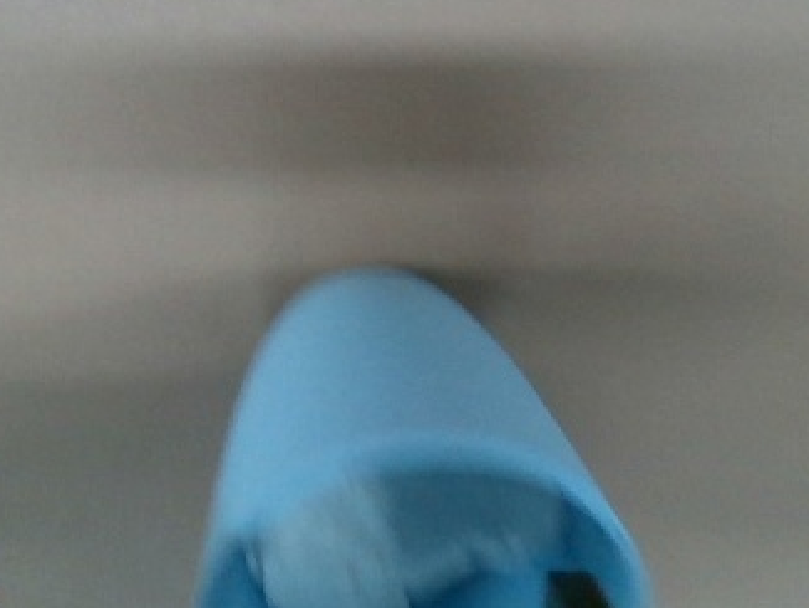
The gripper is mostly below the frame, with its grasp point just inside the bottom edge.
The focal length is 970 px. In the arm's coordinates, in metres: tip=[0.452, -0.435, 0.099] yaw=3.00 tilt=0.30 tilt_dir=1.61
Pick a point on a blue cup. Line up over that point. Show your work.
Blue cup: pixel (403, 495)
Spot straight below the gripper: (269, 384)
Offset right in the image ≈ 0.027 m
Offset up in the image ≈ -0.002 m
Image right, in the arm's axes = (cos(yaw), sin(yaw)) = (cos(3.00), sin(3.00)) = (-0.990, 0.141)
Image up, in the arm's axes = (-sin(yaw), cos(yaw)) = (-0.141, -0.990)
Move = offset right × image right + offset up × image up = 0.027 × (-0.990, 0.141) + (-0.002) × (-0.141, -0.990) = (-0.026, 0.006) m
Goal = tip + move = (0.452, -0.435) + (-0.026, 0.006) = (0.426, -0.429) m
Length of the move = √((-0.026)² + 0.006²) = 0.027 m
Lined up already (within 0.02 m)? 0.027 ≥ 0.02, so no
